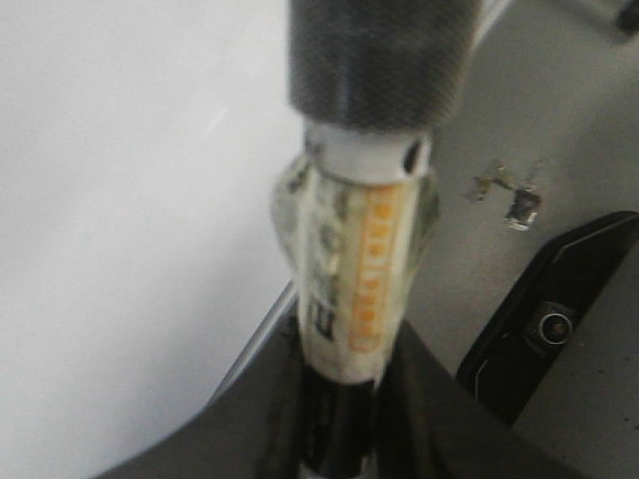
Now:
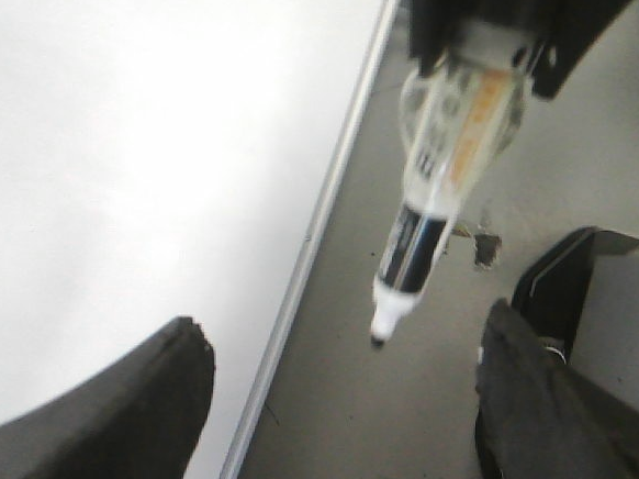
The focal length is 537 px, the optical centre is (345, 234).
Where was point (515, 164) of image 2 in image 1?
[579, 127]
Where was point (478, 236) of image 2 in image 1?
[520, 192]
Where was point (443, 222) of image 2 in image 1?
moved
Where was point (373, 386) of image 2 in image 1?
hidden
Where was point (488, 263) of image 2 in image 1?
[520, 220]
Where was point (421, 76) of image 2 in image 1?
moved
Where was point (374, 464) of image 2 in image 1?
hidden
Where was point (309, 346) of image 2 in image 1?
hidden
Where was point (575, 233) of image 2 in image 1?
[618, 214]
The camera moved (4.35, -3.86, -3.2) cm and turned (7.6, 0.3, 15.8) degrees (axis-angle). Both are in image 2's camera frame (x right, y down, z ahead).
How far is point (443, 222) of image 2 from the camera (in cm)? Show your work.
Same point in image 1: it moved, so can't triangulate
Depth by eye ≈ 13.5 cm
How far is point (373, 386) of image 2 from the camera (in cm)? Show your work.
Same point in image 1: hidden, so can't triangulate
Depth by eye ≈ 105.9 cm
